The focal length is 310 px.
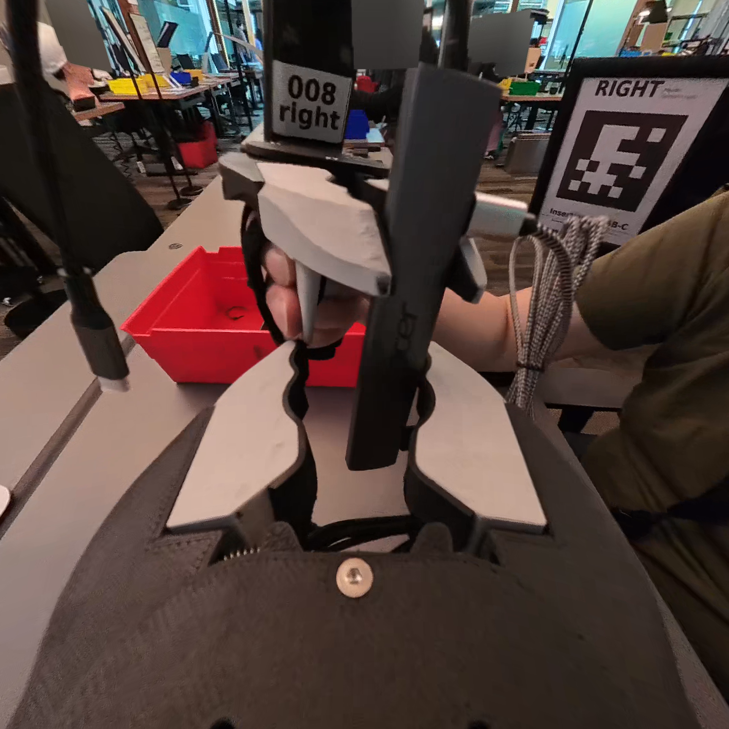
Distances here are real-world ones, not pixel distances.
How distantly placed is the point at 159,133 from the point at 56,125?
3.16 metres

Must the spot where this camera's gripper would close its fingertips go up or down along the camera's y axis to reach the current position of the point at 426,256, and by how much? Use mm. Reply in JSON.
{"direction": "up", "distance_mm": 20}

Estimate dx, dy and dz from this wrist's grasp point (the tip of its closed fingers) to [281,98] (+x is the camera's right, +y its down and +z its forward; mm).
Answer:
(-41, -125, 10)

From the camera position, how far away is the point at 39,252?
74.96 inches

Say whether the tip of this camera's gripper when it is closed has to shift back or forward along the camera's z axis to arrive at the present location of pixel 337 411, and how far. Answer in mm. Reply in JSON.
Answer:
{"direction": "forward", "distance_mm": 242}

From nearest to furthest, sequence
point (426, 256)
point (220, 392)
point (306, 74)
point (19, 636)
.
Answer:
1. point (426, 256)
2. point (306, 74)
3. point (19, 636)
4. point (220, 392)

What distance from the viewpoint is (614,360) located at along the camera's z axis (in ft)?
4.20

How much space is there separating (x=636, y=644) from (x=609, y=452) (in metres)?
0.45

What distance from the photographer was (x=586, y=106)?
564 mm

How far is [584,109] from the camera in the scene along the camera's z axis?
0.57 meters

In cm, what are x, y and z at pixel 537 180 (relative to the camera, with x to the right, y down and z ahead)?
(38.7, -40.9, 68.2)

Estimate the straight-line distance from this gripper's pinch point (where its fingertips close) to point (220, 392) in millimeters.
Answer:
328

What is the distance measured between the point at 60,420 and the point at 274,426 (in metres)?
0.46

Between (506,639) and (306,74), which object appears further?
(306,74)

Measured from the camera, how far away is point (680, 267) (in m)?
0.28

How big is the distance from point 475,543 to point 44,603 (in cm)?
37.1

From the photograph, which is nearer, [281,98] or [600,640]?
[600,640]

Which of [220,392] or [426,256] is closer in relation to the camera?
[426,256]

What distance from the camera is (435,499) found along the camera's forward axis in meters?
0.07

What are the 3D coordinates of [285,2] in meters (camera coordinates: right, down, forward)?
(-0.033, -0.151, 0.127)

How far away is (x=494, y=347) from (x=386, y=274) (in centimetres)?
34.9

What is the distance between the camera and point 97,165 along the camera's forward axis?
872 mm

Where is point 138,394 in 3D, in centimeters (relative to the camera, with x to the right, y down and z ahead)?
(-29.7, 4.0, 40.2)

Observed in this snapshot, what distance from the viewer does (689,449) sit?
11.64 inches

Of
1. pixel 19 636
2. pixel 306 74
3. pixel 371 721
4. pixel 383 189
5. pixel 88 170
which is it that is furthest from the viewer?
pixel 88 170

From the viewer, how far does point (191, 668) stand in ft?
0.14

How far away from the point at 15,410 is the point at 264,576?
53.7cm
